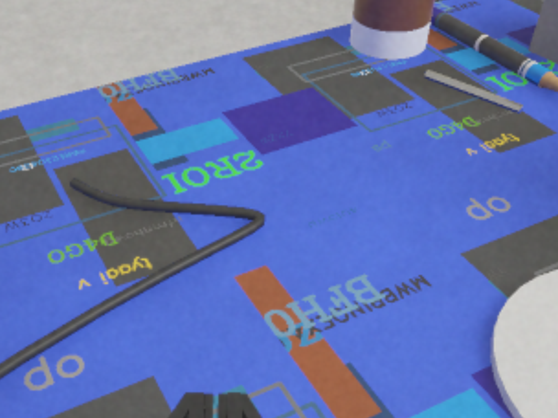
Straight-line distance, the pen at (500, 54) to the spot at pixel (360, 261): 6.9 inches.
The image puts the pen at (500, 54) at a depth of 14.5 inches.
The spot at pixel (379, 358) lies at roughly 8.4 inches from the camera.
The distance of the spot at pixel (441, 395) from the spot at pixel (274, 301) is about 2.5 inches.
